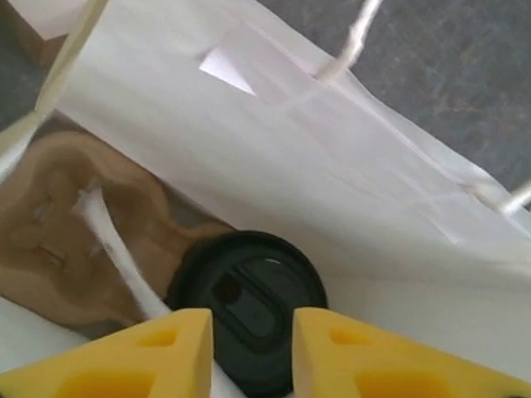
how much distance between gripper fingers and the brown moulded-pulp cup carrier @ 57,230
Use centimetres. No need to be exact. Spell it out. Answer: Thirty centimetres.
